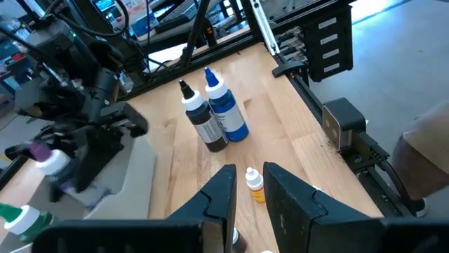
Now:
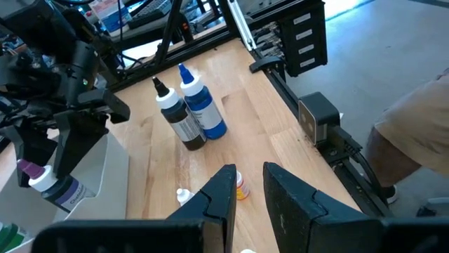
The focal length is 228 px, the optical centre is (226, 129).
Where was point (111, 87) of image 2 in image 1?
[138, 89]
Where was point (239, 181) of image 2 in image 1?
[260, 184]
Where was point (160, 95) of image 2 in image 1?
[185, 98]
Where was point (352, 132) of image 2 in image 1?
[379, 140]
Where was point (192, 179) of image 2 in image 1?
hidden
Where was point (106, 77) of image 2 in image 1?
[133, 79]
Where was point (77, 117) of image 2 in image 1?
moved
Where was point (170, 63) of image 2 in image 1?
[194, 66]
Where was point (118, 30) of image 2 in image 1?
[146, 35]
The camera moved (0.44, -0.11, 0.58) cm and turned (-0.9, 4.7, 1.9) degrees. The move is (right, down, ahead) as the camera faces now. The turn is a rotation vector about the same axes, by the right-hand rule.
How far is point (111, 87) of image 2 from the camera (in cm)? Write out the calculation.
Same point in image 1: (138, 89)
Lens distortion: small
Corrected for the turn = (138, 89) rotated by (0.9, -4.7, -1.9) degrees = (114, 87)
Parallax in x = 114 − 111 = 3 px, too small to triangulate
Depth ≈ 62.5 cm
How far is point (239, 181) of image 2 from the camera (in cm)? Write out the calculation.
Same point in image 1: (260, 184)
Lens distortion: small
Corrected for the turn = (260, 184) rotated by (0.9, -4.7, -1.9) degrees = (243, 179)
Parallax in x = 243 − 239 = 4 px, too small to triangulate
Depth ≈ 23.6 cm
